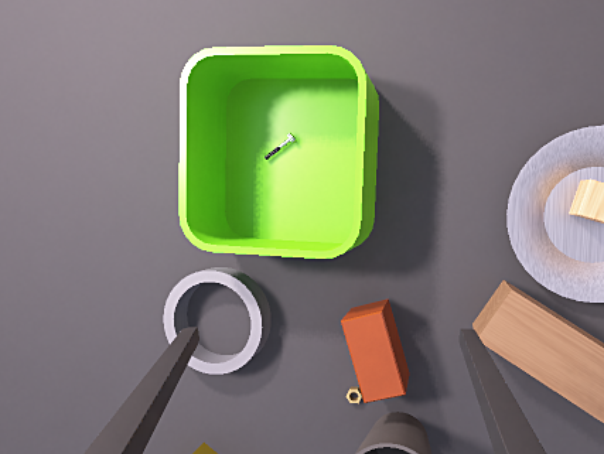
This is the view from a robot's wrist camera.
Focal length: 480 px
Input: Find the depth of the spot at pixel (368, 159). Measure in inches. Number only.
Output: 14.7
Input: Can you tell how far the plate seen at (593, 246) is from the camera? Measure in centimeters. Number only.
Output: 37.2
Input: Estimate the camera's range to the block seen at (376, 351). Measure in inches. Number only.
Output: 14.9
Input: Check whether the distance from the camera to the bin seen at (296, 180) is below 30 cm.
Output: No.
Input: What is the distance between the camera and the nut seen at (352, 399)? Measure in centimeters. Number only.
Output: 43.6
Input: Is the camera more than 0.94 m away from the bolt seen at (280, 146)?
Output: No.
